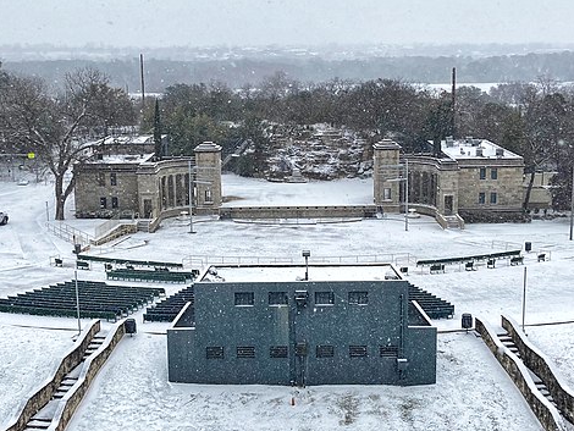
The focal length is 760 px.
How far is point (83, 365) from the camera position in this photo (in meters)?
28.9

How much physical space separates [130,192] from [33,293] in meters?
19.8

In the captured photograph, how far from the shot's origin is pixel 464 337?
31911 mm

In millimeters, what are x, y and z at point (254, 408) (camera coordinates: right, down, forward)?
(-1113, 6627, 26382)

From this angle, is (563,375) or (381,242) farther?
(381,242)

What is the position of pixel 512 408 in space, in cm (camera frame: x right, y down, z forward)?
(758, 648, 2583)

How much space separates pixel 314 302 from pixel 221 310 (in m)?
3.41

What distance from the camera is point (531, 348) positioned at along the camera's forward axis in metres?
29.0

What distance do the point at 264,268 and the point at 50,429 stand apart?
33.8ft

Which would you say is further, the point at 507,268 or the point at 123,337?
the point at 507,268

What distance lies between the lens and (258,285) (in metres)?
27.8

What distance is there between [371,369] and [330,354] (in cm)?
161

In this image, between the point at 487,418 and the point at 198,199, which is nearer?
the point at 487,418

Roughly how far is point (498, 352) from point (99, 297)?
18275mm

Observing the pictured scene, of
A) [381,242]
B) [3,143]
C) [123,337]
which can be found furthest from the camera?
[3,143]

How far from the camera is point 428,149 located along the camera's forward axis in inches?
2674

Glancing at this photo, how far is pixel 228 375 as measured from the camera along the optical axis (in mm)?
28303

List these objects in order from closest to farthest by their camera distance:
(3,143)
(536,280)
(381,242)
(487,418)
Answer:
(487,418) → (536,280) → (381,242) → (3,143)

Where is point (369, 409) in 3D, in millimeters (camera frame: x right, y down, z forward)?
(2806, 6609, 26154)

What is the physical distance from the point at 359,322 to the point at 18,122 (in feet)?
139

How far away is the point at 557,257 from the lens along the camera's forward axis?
4421 cm

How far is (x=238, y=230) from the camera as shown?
53.0m

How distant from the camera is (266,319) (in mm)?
28025
